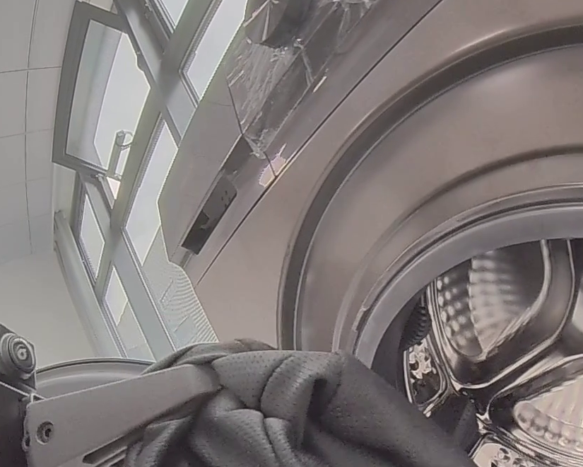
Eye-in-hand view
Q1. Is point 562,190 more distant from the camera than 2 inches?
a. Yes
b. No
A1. a

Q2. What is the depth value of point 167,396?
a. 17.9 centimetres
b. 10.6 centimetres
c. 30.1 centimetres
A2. b

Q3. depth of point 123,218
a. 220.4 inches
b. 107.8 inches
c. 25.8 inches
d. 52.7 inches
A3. b

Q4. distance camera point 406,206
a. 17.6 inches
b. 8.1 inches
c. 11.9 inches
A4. b

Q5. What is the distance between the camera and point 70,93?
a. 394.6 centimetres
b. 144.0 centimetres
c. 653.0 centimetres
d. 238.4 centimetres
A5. d

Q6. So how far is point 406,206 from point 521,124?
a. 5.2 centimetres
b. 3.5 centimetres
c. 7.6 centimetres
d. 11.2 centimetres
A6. c

